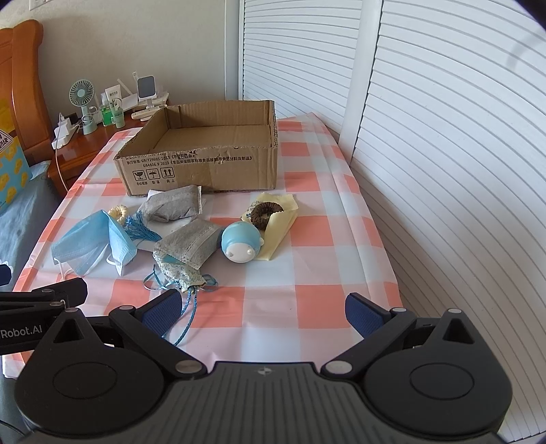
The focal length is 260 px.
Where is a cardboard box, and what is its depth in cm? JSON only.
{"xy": [163, 162], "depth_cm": 34.9}
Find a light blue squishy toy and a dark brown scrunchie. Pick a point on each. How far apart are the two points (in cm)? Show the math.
Light blue squishy toy: at (241, 239), depth ≈ 28.3 cm
Dark brown scrunchie: at (262, 211), depth ≈ 35.3 cm
Gap in the image plane ≈ 4.3 cm
Depth gap = 35.3 - 28.3 = 7.0 cm
Total distance = √(gap in the image plane² + depth gap²) = √(4.3² + 7.0²) = 8.2 cm
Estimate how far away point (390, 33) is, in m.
0.297
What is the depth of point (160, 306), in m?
0.104
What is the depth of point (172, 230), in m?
0.330
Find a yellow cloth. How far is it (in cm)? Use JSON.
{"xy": [281, 221], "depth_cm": 32.3}
